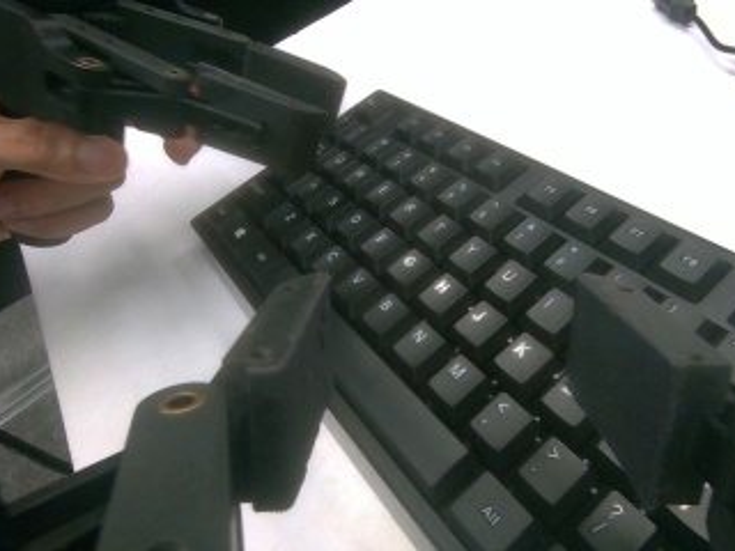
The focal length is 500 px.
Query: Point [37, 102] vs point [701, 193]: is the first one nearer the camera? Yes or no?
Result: yes
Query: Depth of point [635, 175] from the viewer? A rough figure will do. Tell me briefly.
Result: Around 21 centimetres.
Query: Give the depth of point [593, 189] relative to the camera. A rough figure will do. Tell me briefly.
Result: Depth: 18 centimetres.
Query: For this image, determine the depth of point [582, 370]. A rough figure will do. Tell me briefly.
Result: Around 9 centimetres.
